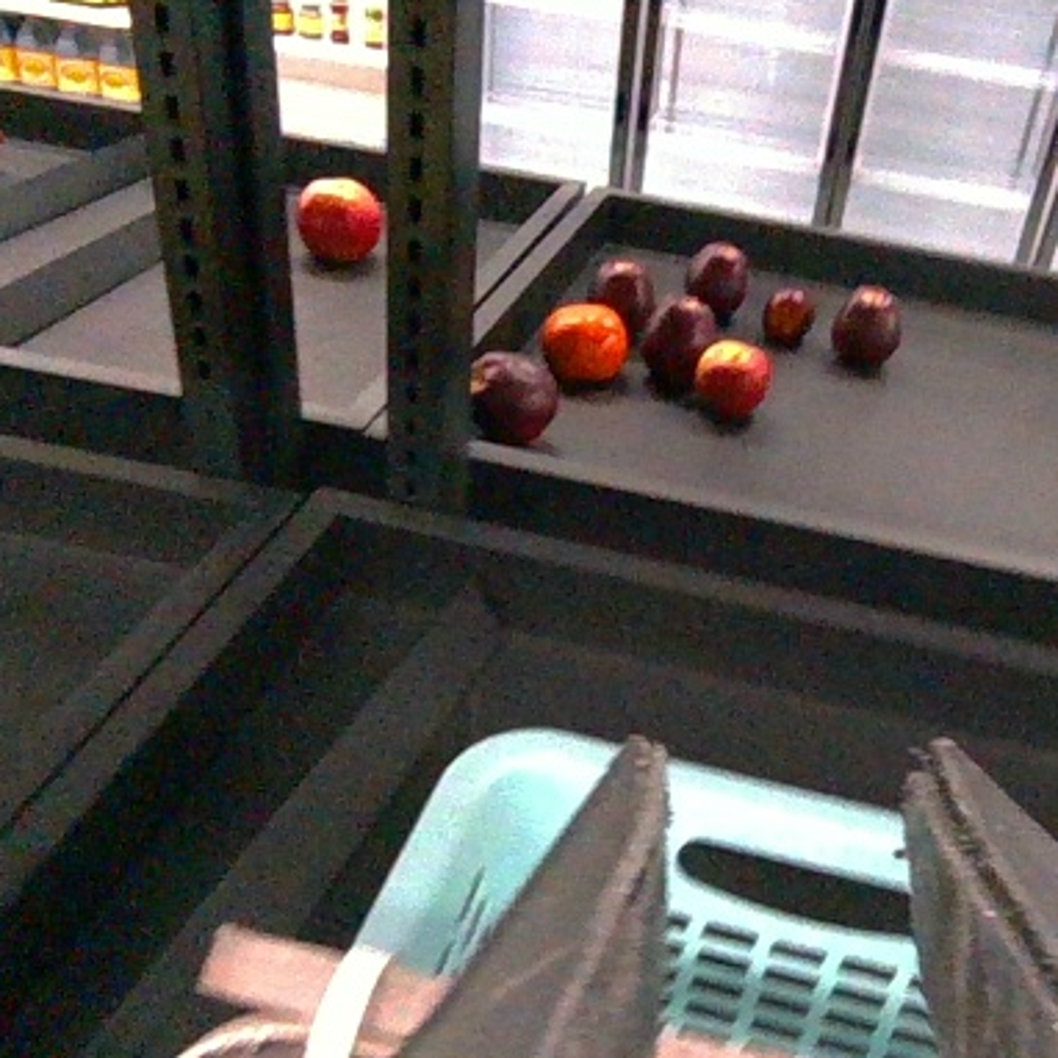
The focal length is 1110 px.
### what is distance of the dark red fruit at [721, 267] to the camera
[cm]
120.6 cm.

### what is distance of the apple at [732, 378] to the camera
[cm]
103.0 cm.

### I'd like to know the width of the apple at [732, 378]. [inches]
2.7 in.

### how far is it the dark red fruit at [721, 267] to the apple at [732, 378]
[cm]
22.9 cm.

